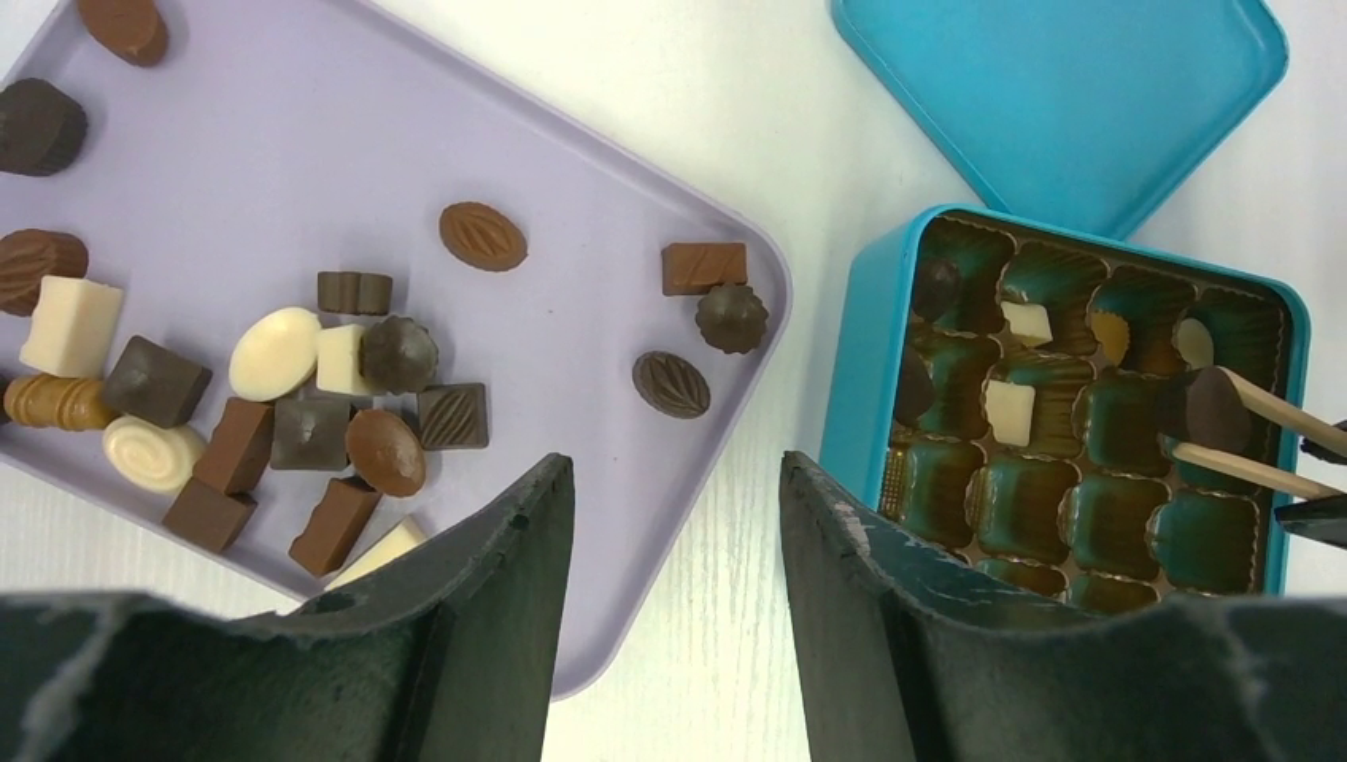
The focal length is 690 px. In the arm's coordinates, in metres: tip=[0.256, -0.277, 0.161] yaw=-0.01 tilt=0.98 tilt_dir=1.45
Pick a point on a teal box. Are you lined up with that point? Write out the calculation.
Teal box: pixel (849, 365)
Where the gripper would land if lowered straight down: (619, 458)
Gap right in the image ≈ 0.097 m
Gap up in the image ≈ 0.039 m
Image right, in the arm's axes = (cos(yaw), sin(yaw)) = (cos(-0.01), sin(-0.01)) = (1.000, -0.010)
Image up, in the arm's axes = (-sin(yaw), cos(yaw)) = (0.010, 1.000)
Move = gap right · image right + gap up · image up = 0.097 · (1.000, -0.010) + 0.039 · (0.010, 1.000) = (0.097, 0.038) m
New position = tip + move = (0.256, -0.277) + (0.097, 0.038) = (0.353, -0.239) m
Length of the move = √(0.097² + 0.038²) = 0.104 m
Lined up (within 0.02 m)? 0.104 ≥ 0.02, so no
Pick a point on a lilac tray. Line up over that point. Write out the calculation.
Lilac tray: pixel (523, 145)
Where the gripper would land if lowered straight down: (619, 458)
Gap right in the image ≈ -0.042 m
Gap up in the image ≈ 0.134 m
Image right, in the arm's axes = (cos(yaw), sin(yaw)) = (cos(-0.01), sin(-0.01)) = (1.000, -0.010)
Image up, in the arm's axes = (-sin(yaw), cos(yaw)) = (0.010, 1.000)
Move = gap right · image right + gap up · image up = -0.042 · (1.000, -0.010) + 0.134 · (0.010, 1.000) = (-0.041, 0.134) m
New position = tip + move = (0.256, -0.277) + (-0.041, 0.134) = (0.215, -0.143) m
Length of the move = √((-0.041)² + 0.134²) = 0.140 m
Lined up before the move (within 0.02 m)? 0.140 ≥ 0.02, so no
